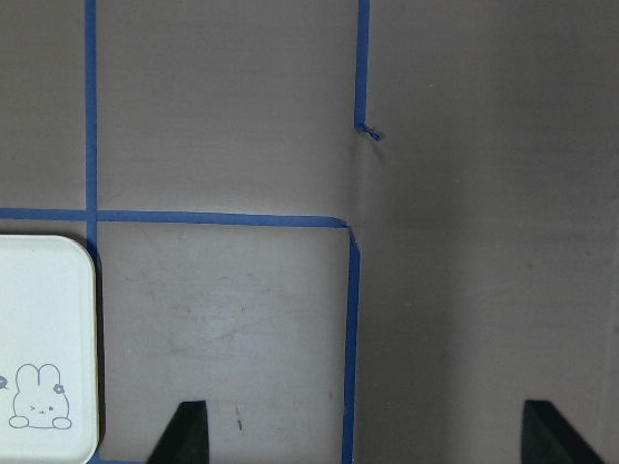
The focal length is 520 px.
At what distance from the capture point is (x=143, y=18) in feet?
1.498

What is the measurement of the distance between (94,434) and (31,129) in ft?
0.936

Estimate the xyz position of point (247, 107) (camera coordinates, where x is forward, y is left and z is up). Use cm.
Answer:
(46.0, 5.5, 11.1)

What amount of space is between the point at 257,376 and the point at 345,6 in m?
0.344

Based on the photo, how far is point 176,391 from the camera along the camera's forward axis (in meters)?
0.489

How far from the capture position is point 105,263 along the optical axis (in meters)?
0.480

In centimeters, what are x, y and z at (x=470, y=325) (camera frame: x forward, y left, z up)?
(47.1, -14.8, -8.6)

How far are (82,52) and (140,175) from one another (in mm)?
118

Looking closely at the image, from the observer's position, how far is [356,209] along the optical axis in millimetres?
465

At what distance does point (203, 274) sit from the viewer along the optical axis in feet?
1.565

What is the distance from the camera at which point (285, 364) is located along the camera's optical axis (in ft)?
1.582

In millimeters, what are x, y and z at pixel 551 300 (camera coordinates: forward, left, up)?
(466, -222, -63)

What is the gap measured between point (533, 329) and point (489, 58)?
249mm

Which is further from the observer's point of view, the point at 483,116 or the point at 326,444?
the point at 326,444

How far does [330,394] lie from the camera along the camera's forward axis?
0.484 meters

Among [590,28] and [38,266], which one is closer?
[590,28]

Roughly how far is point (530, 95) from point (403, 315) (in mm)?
227

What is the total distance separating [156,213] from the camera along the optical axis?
1.553 ft

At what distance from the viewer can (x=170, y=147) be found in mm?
467

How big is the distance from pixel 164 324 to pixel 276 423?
140mm
